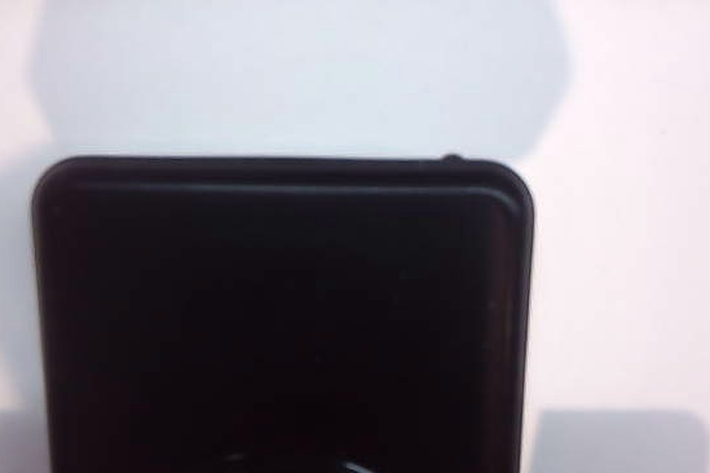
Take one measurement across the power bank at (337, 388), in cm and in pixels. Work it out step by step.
Physical span ≈ 7.0 cm
Endpoints: (47, 388), (523, 388)
Span in the image = 523 - 47 = 476 px
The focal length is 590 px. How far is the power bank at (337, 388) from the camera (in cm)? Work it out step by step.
Distance from the camera = focal length · physical span / span in the image = 590 · 7.0 / 476 = 8.7 cm
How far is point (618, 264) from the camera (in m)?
0.097
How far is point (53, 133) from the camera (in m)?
0.092
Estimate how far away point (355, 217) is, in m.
0.079
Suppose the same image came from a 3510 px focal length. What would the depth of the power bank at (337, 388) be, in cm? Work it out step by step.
Distance from the camera = focal length · physical span / span in the image = 3510 · 7.0 / 476 = 51.6 cm
